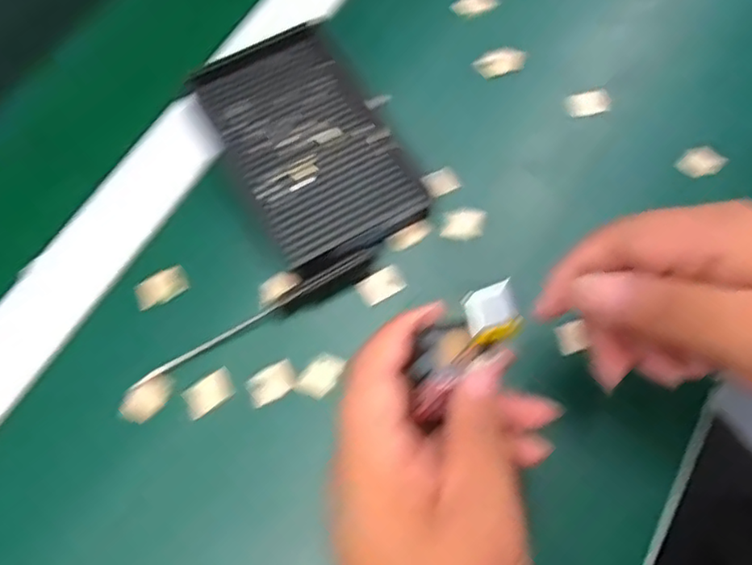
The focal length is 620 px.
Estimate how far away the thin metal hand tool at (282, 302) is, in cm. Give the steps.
Edge pixels: (129, 387), (371, 256)
True span across the view ≈ 14.2 cm
Apparent span = √((371 - 129)² + (387 - 256)²) = 275 px
Depth = focal length · true span / apparent span = 620 · 14.2 / 275 = 32.0 cm
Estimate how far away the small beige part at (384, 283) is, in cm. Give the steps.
Edge pixels: (361, 297), (401, 273)
True span across the view ≈ 2.5 cm
Apparent span = √((401 - 361)² + (297 - 273)²) = 47 px
Depth = focal length · true span / apparent span = 620 · 2.5 / 47 = 33.0 cm
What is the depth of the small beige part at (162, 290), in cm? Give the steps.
Edge pixels: (136, 300), (187, 275)
True span across the view ≈ 3.0 cm
Apparent span = √((187 - 136)² + (300 - 275)²) = 57 px
Depth = focal length · true span / apparent span = 620 · 3.0 / 57 = 32.6 cm
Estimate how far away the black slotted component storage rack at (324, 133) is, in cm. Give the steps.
Edge pixels: (255, 44), (367, 248)
True span across the view ≈ 13.3 cm
Apparent span = √((367 - 255)² + (248 - 44)²) = 233 px
Depth = focal length · true span / apparent span = 620 · 13.3 / 233 = 35.4 cm
